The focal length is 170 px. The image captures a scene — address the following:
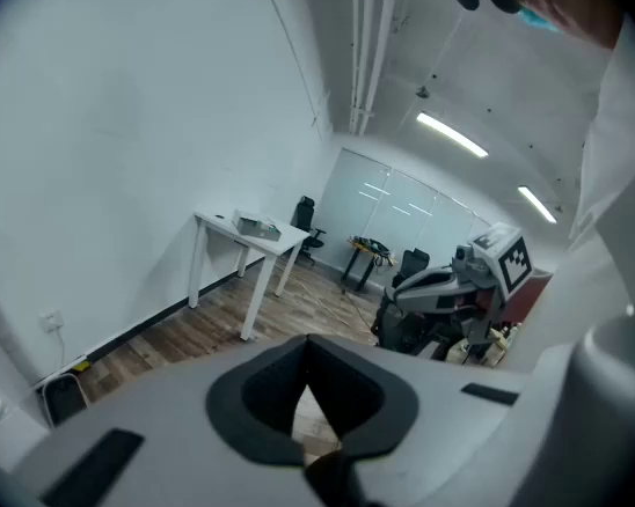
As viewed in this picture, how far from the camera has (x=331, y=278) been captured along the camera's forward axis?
2.971 metres

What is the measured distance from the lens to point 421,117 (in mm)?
1938

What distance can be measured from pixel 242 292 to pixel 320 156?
2.794 metres

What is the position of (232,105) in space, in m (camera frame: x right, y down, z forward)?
(-0.474, -0.849, 0.748)

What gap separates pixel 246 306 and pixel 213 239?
654 millimetres

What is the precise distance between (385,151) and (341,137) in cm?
94.2

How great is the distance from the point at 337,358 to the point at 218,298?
5.165ft

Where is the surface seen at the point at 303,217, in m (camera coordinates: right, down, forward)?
(-0.267, -0.685, 3.209)

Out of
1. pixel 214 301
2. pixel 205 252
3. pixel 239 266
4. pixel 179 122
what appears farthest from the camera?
pixel 239 266

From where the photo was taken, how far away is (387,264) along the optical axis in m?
2.553

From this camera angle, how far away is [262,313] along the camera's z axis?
1.442 metres

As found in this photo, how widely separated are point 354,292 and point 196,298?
2269 millimetres

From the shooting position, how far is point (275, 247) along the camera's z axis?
906 millimetres

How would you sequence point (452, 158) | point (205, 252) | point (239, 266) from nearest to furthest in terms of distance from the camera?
1. point (205, 252)
2. point (239, 266)
3. point (452, 158)

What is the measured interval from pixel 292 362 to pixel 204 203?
3.770ft

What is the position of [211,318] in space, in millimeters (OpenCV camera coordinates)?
(-775, 490, 1116)

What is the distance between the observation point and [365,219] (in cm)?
345.1

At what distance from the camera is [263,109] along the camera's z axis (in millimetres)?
1018

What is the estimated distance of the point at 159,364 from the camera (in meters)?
0.629

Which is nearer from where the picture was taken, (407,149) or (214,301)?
(214,301)

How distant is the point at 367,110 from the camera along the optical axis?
2.162m

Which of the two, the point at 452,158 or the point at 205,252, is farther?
the point at 452,158

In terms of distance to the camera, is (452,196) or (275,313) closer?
(275,313)
